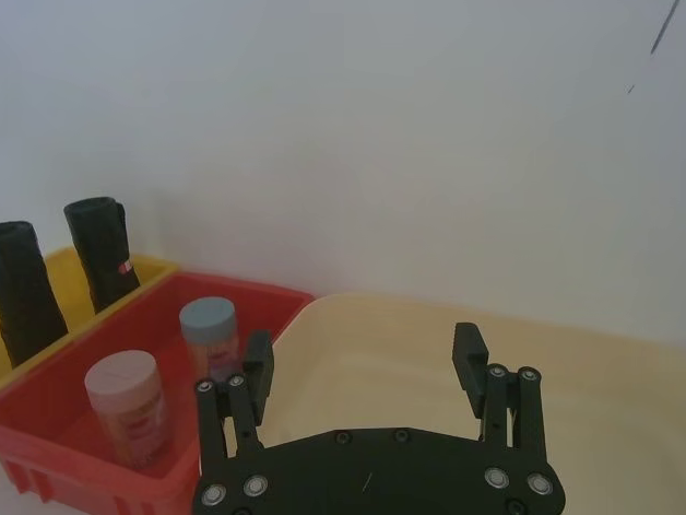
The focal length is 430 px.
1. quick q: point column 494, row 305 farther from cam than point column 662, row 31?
yes
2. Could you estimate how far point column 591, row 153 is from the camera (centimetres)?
Point column 591, row 153 sits about 31.8 centimeters away.
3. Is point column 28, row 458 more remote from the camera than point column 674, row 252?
no
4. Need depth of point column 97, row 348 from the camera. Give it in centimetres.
Close to 39.3 centimeters.
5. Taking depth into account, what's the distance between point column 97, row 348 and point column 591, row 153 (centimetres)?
Looks like 44.9 centimeters.
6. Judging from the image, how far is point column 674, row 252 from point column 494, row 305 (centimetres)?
14.3 centimeters or so.
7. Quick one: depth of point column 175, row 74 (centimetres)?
Its depth is about 42.3 centimeters.
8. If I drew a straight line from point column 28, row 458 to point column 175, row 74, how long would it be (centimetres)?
Somewhere around 34.5 centimeters.
